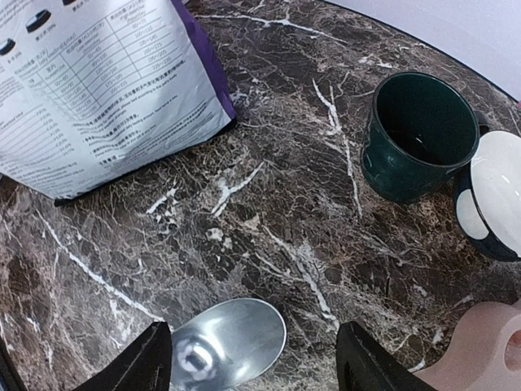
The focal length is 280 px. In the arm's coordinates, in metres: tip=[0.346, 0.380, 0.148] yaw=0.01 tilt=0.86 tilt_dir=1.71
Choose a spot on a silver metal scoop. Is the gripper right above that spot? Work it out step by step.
Silver metal scoop: pixel (232, 341)
Where the gripper would land: (271, 326)
Error right in the picture ≈ -0.025 m
Error up in the picture ≈ -0.011 m
Picture right, in the arm's axes = (cos(yaw), sin(yaw)) = (cos(0.01), sin(0.01)) = (1.000, 0.010)
Picture up, in the arm's axes = (-sin(yaw), cos(yaw)) = (-0.010, 1.000)
Move = error right * picture right + error up * picture up = -0.025 * (1.000, 0.010) + (-0.011) * (-0.010, 1.000) = (-0.025, -0.011) m
Goal = tip + move = (0.346, 0.380) + (-0.025, -0.011) = (0.321, 0.369) m
Length of the move = sqrt((-0.025)^2 + (-0.011)^2) = 0.027 m
Lined up (within 0.02 m)? 0.027 >= 0.02, so no
